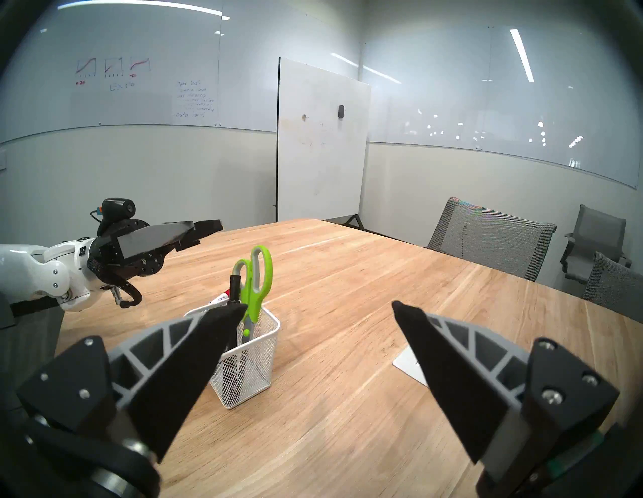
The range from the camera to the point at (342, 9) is 231.2 cm.
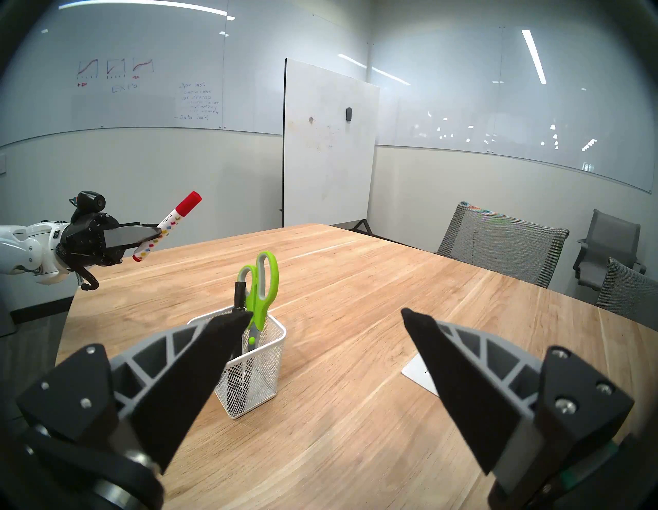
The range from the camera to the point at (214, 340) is 8.6 cm.
